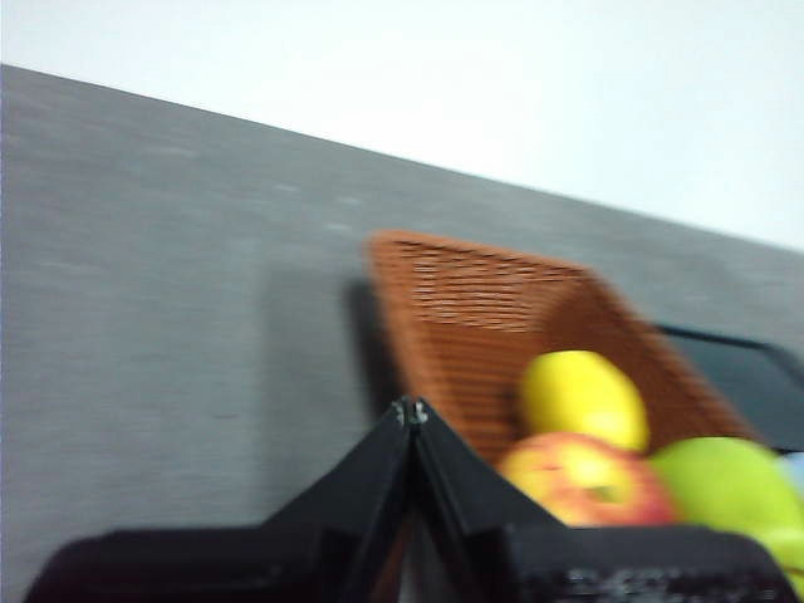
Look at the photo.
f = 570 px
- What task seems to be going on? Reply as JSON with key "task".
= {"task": "picking or placing fruit in a basket"}
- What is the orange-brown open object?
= a basket
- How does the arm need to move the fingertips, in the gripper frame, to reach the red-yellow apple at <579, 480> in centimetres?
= right 6 / down 7 / forward 6
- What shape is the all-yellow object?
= rounded oval
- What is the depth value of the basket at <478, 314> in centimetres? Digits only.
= 42
